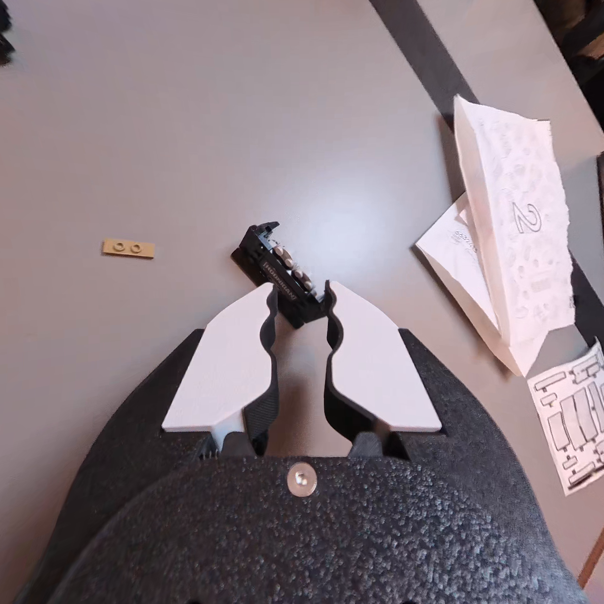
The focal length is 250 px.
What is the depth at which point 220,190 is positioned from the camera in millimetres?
160

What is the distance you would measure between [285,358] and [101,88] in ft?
0.626

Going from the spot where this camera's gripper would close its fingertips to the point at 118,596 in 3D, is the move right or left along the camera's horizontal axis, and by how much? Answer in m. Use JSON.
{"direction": "left", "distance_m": 0.026}

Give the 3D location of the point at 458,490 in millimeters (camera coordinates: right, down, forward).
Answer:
(31, 38, 51)

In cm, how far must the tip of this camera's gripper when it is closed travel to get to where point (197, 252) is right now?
6.7

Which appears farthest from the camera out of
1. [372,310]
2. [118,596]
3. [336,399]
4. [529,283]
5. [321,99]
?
[529,283]

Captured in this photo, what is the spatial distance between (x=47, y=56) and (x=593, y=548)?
542mm

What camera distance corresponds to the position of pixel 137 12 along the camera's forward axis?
154 mm

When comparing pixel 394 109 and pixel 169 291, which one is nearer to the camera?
pixel 169 291

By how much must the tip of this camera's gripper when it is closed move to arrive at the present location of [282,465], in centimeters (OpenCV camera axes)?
(-0.4, 4.2, -9.3)

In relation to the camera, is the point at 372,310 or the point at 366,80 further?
the point at 366,80

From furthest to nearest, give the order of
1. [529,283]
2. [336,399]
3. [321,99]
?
1. [529,283]
2. [321,99]
3. [336,399]

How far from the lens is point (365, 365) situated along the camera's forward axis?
79mm

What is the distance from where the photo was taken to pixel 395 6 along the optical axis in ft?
0.690

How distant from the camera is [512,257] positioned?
0.205 metres

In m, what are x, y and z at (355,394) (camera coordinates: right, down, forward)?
(0.015, 0.026, 0.071)

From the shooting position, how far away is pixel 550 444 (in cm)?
22.0

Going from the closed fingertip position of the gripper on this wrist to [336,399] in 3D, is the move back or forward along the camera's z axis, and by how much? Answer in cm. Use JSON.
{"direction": "back", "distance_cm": 7.4}

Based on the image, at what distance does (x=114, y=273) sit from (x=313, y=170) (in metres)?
0.141

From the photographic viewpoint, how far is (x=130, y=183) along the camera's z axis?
14.6 centimetres

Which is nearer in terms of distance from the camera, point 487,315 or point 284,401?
point 284,401

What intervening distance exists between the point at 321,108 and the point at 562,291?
259 millimetres

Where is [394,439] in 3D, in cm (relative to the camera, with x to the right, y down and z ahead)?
(2.3, 3.4, 6.2)

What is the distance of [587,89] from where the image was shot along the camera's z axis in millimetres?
1207

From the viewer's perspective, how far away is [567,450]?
0.733 feet

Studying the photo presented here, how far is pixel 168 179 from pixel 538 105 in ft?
1.157

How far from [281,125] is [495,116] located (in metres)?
0.192
